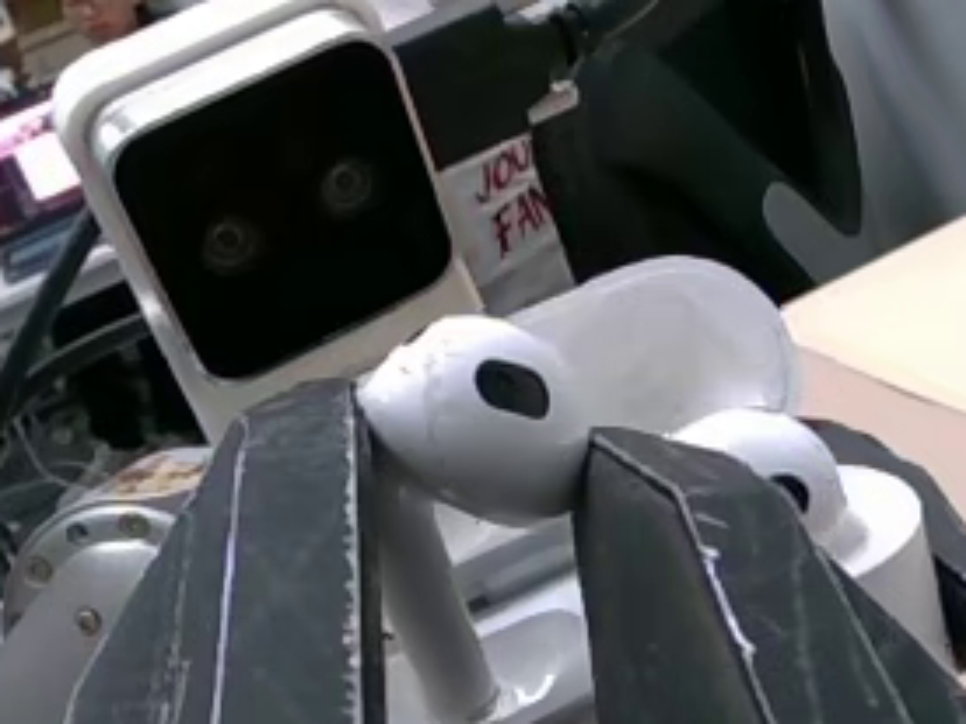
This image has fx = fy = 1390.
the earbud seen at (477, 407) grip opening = 0.7 inches
